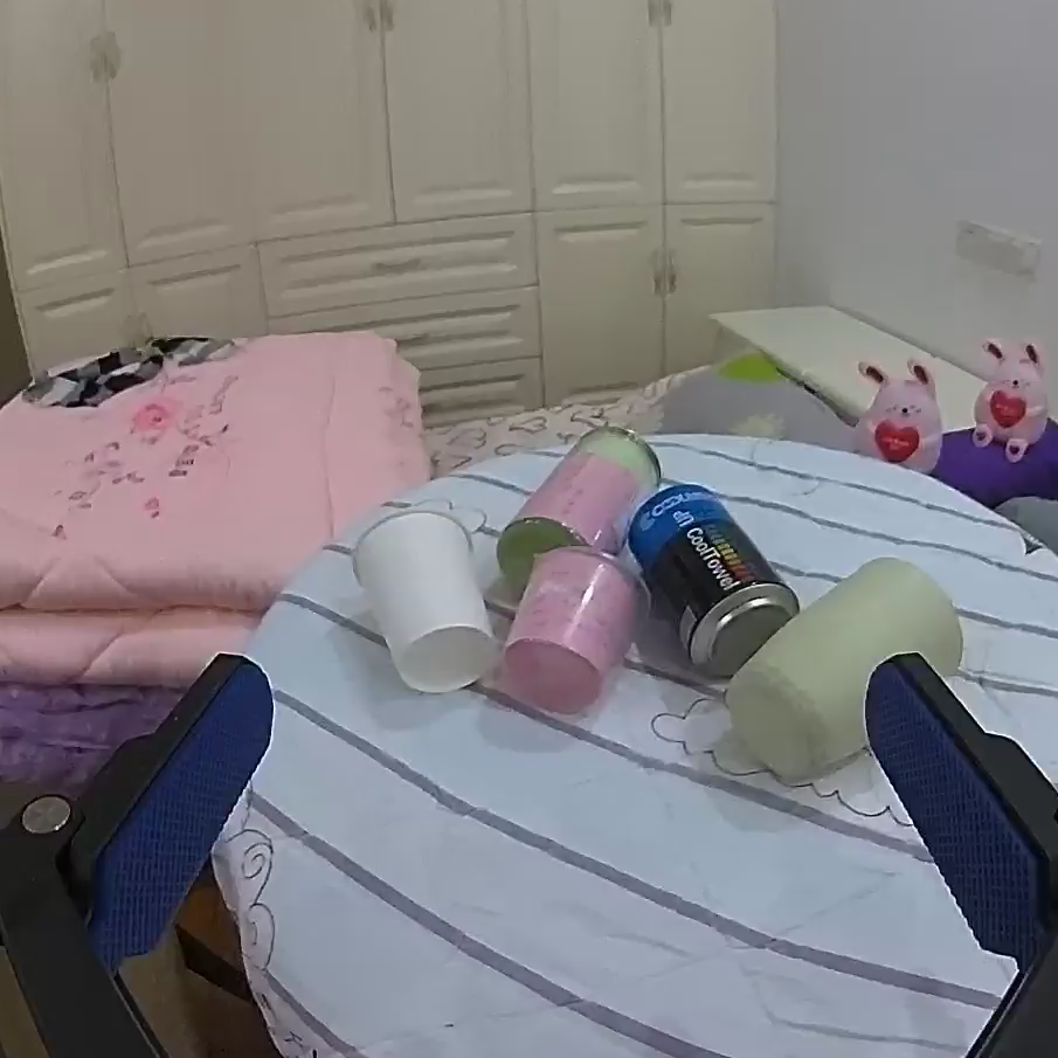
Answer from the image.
Splitting the picture with one vertical line so the CoolTowel can located at <706, 578> and the white paper cup land on different sides, which side gets the CoolTowel can located at <706, 578>: left or right?
Answer:
right
To slide the white paper cup toward the CoolTowel can located at <706, 578>, which way do I push it, right or left, from the camera's view?
Answer:
right
